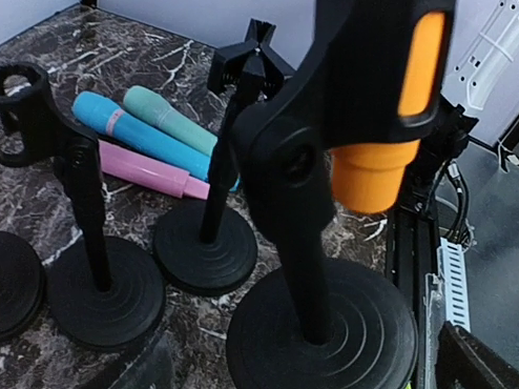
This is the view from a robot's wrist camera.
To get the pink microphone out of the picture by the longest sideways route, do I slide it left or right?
right
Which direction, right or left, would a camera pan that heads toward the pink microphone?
left
